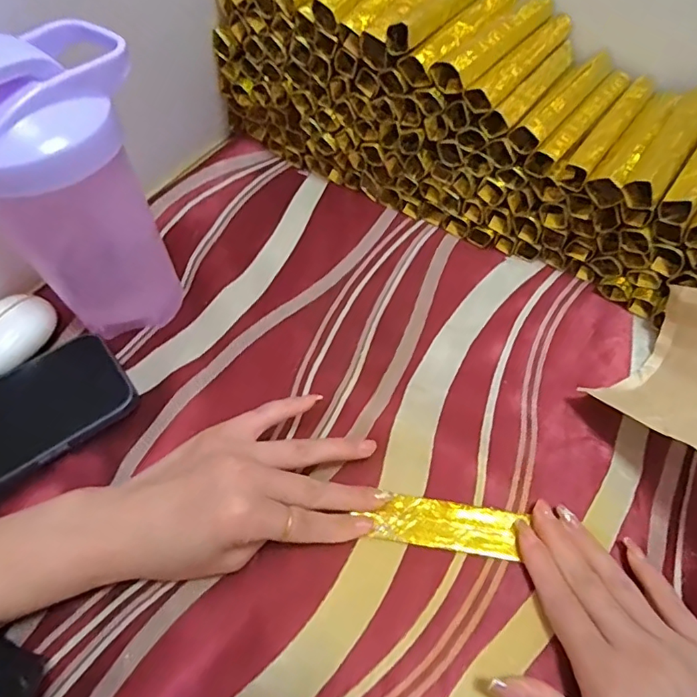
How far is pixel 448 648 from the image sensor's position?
26.0 cm

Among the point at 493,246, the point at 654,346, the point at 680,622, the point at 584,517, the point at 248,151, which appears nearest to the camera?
the point at 680,622

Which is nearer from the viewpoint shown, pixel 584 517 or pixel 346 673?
pixel 346 673

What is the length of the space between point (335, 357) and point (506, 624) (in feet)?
0.642

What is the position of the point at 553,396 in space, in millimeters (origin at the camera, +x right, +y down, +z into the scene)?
(139, 32, 336)

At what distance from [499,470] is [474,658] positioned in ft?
0.338

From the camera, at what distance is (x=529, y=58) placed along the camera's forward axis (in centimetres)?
36.5

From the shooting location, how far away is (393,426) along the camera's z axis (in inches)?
12.96

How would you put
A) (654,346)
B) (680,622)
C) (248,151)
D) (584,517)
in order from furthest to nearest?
(248,151) → (654,346) → (584,517) → (680,622)

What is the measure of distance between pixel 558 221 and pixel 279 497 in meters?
0.275

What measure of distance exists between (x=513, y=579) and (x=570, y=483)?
0.224 ft

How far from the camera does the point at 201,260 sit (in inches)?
16.44

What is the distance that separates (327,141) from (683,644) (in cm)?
41.2

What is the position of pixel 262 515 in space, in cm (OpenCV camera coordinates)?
(-4.2, 8.3, 26.0)

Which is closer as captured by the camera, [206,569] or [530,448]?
[206,569]

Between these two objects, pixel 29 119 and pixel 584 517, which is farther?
pixel 584 517

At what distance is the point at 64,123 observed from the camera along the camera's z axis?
0.274 m

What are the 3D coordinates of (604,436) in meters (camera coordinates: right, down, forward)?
(0.164, 0.056, 0.317)

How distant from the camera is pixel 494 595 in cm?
27.3

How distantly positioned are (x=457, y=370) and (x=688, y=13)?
40.3 cm

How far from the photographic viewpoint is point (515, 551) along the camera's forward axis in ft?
0.930

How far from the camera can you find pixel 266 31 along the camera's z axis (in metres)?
0.403

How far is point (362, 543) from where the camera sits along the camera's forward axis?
29.2 cm
